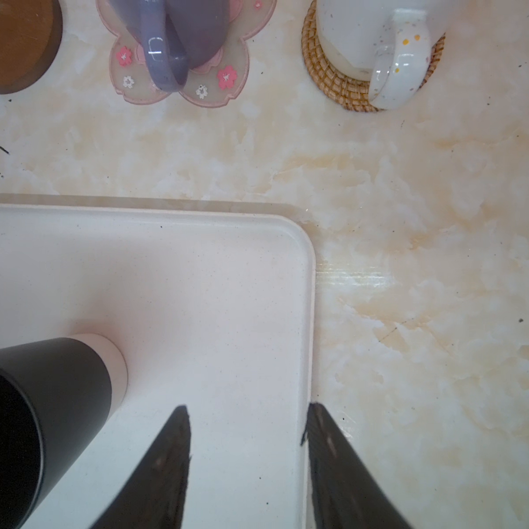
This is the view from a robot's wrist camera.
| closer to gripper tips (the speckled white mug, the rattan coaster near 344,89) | The speckled white mug |
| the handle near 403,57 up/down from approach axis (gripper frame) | Up 104 mm |
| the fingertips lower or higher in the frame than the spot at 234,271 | Lower |
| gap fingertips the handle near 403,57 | 169 mm |
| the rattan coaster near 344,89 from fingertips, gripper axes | Right 75 mm; up 93 mm; forward 197 mm |
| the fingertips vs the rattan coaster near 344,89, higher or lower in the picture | Lower |
